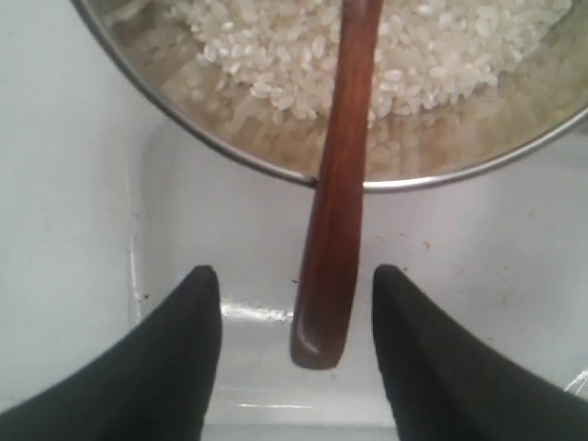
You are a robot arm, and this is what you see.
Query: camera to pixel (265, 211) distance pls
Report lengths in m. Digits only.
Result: 0.192
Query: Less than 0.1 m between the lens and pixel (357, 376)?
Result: No
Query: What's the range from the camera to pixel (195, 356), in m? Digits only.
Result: 0.097
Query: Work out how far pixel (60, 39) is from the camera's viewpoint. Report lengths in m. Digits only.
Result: 0.152
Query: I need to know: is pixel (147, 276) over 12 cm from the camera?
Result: Yes
